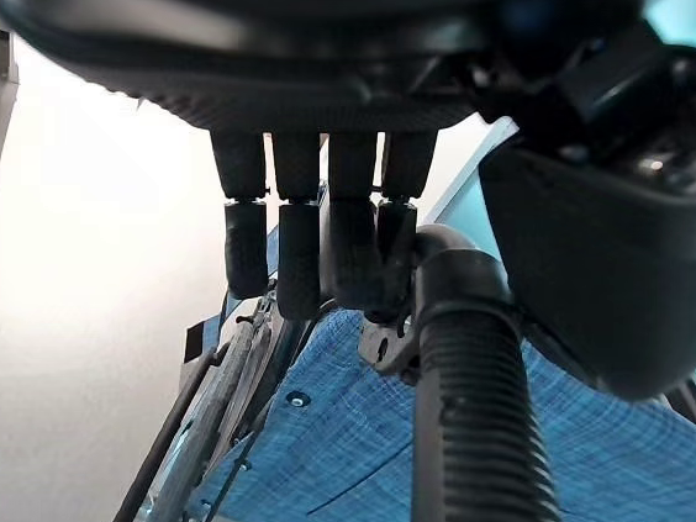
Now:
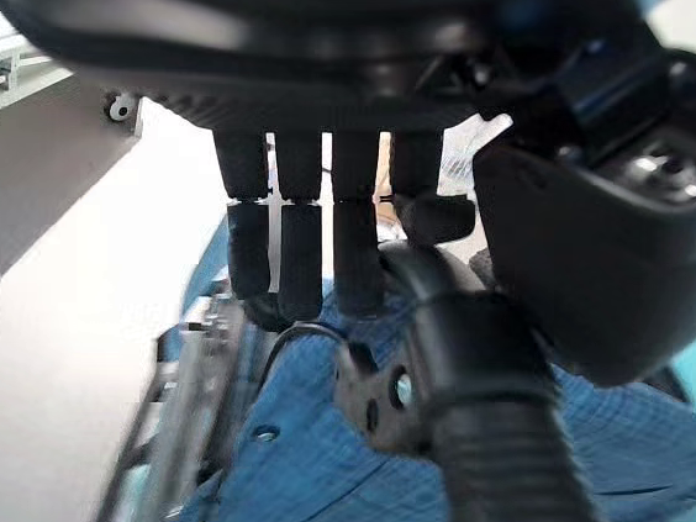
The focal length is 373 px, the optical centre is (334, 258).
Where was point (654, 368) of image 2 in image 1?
on the gripper
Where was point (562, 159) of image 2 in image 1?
on the gripper
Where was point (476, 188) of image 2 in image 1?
on the gripper
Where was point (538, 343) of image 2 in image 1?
on the gripper
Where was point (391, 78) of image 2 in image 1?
on the gripper
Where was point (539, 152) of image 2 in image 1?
on the gripper
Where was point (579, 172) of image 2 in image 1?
on the gripper
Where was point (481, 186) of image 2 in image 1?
on the gripper
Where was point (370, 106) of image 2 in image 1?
on the gripper
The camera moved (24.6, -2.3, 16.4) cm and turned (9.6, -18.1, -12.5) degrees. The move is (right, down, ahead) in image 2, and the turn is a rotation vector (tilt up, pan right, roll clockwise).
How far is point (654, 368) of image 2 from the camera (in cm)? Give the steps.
In image 1: it moves with the camera, so can't triangulate
Estimated depth ≈ 7.8 cm
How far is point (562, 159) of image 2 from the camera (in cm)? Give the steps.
In image 1: it moves with the camera, so can't triangulate
Estimated depth ≈ 6.6 cm
